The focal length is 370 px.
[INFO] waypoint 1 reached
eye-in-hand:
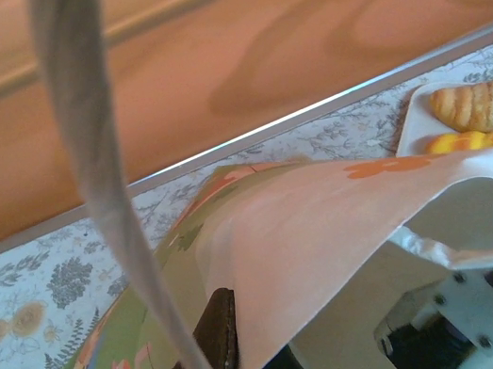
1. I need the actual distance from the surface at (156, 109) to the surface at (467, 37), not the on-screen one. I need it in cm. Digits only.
43.5
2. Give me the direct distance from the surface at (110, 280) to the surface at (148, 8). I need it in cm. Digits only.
29.8
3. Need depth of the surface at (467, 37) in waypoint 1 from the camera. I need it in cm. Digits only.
51.6
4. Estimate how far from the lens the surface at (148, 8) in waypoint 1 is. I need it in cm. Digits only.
36.5
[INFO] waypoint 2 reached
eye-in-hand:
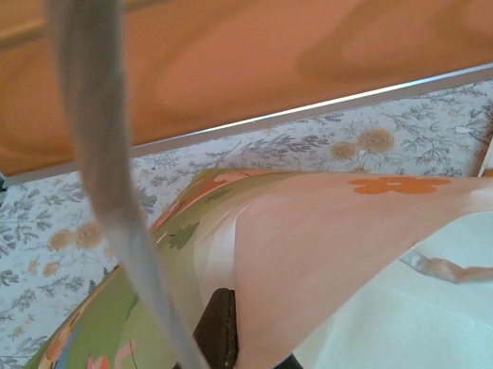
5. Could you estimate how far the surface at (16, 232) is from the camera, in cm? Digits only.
45.8
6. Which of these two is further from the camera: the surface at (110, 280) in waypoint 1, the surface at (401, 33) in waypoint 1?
surface at (401, 33) in waypoint 1
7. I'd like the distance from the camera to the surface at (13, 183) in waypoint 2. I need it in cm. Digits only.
53.9
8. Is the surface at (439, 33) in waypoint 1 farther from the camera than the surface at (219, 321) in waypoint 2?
yes
